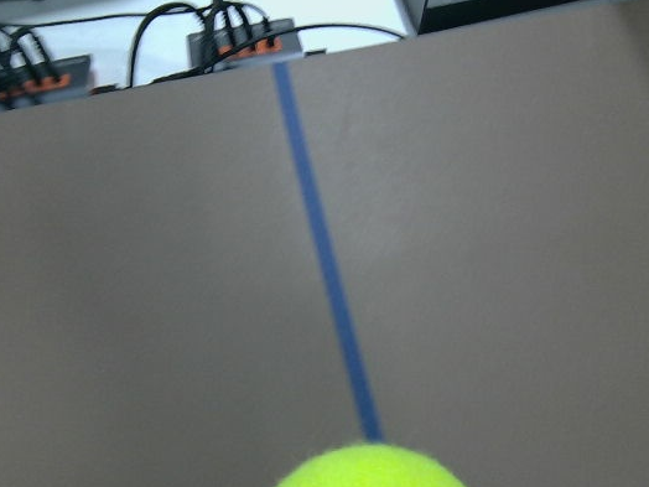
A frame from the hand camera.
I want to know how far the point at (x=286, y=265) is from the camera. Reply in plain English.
It's roughly 13.3 in from the lens.
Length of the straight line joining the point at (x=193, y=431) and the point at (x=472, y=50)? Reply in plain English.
roughly 11.7 in
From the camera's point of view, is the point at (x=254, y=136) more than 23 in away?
No.
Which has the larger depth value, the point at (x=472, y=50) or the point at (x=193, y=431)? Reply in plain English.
Looks like the point at (x=472, y=50).
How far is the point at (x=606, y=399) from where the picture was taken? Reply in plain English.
Estimated at 12.3 in.
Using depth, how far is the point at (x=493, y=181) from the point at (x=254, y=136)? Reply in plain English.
They're about 6.0 in apart.
